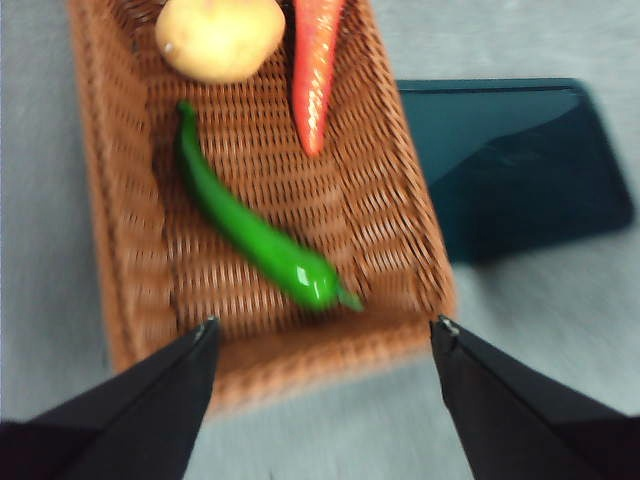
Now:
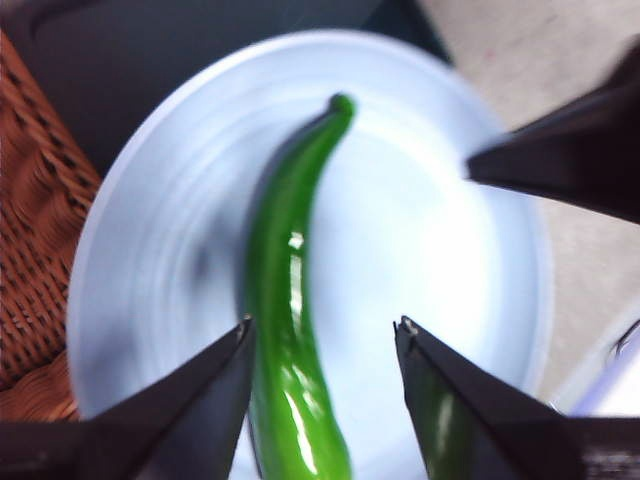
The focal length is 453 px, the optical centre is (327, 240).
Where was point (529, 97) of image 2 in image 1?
out of view
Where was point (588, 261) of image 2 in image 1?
out of view
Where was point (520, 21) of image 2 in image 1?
out of view
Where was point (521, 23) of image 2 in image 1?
out of view
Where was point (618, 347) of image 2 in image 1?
out of view
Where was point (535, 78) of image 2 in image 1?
out of view
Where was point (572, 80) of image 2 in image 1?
out of view
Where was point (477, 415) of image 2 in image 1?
on the gripper
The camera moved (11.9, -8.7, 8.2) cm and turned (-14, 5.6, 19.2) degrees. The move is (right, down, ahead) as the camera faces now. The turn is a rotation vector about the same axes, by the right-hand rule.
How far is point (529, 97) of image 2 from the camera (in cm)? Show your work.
Same point in image 1: out of view, so can't triangulate
Depth by eye ≈ 39.3 cm
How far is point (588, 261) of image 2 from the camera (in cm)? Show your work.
Same point in image 1: out of view, so can't triangulate
Depth by eye ≈ 38.6 cm
